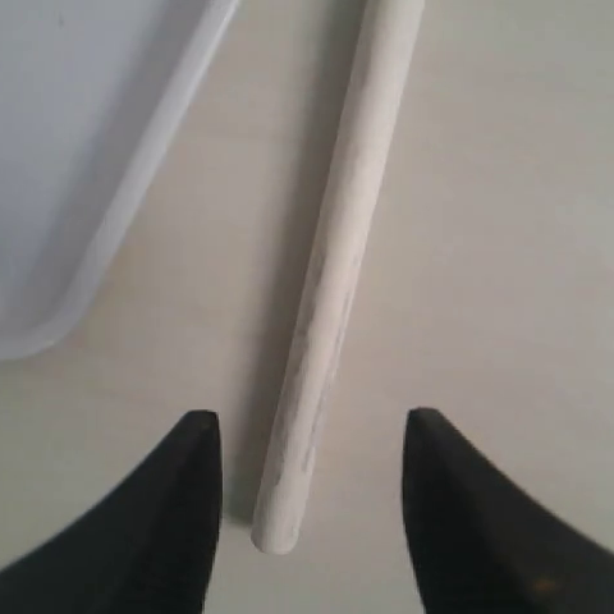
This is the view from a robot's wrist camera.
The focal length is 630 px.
Question: If one arm comes in from the left edge of the photo and another from the right, which arm is nearer to the tray near (44,108), left or right?
Answer: left

Question: For someone behind the camera facing the same way, is the tray near (44,108) on their right-hand side?
Answer: no

